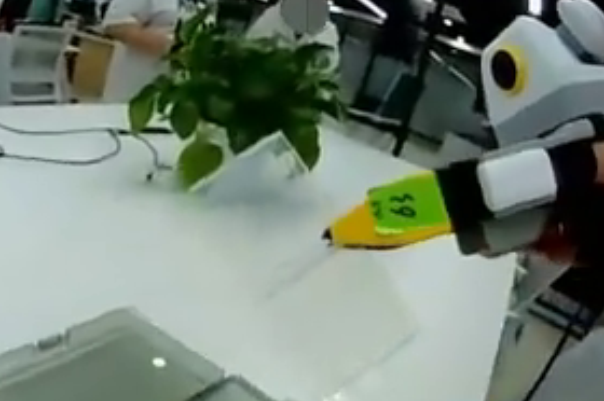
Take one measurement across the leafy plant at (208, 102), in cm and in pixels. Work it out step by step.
Real size ≈ 28.4 cm
Edges: (149, 84), (318, 137)
Size in the image = √((318 - 149)² + (137 - 84)²) = 177 px
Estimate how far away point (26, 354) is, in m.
0.299
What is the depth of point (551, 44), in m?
0.173
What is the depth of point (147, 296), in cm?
46.3
